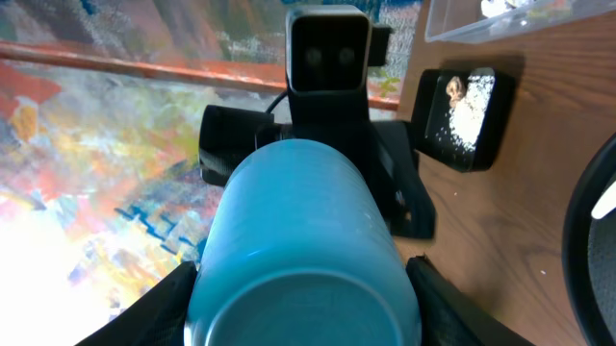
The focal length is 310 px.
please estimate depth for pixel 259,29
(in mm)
884

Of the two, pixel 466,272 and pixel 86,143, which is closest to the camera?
pixel 466,272

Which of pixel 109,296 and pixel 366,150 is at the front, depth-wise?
pixel 366,150

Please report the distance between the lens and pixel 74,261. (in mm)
1072

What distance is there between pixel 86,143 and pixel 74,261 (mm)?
440

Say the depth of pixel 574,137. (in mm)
401

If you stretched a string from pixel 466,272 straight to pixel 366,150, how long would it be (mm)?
520

